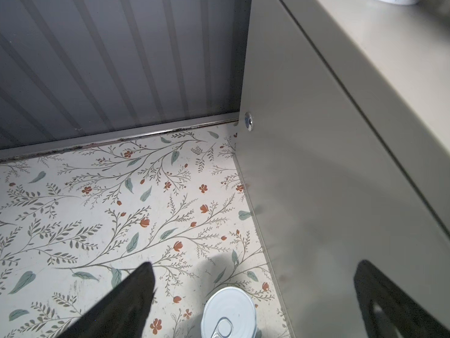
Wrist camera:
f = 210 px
Distance from the fingertips to the silver-lidded can @ x=229, y=311: 24 centimeters.
